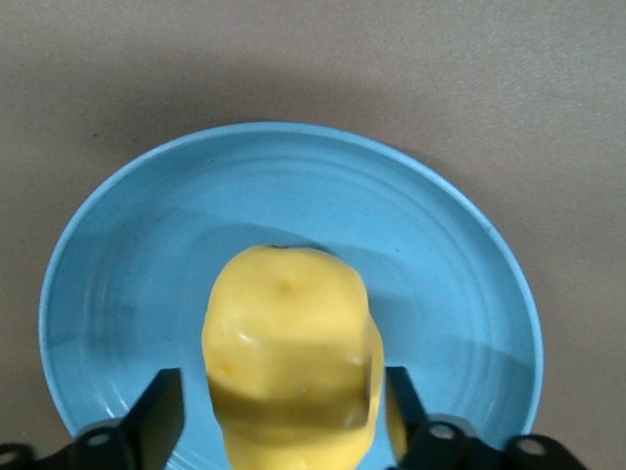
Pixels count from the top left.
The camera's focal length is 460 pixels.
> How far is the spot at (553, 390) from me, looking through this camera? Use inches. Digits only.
7.7
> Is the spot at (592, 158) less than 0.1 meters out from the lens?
No
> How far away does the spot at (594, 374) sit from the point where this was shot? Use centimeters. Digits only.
19.1
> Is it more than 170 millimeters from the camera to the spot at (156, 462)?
No
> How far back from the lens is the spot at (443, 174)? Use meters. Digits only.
0.174
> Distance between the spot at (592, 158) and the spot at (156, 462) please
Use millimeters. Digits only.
180
